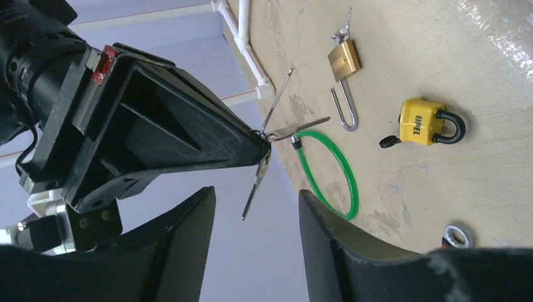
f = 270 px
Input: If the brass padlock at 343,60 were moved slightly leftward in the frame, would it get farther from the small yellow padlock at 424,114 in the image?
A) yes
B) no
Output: A)
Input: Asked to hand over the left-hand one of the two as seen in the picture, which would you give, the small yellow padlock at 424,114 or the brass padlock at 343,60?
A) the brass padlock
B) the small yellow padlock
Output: A)
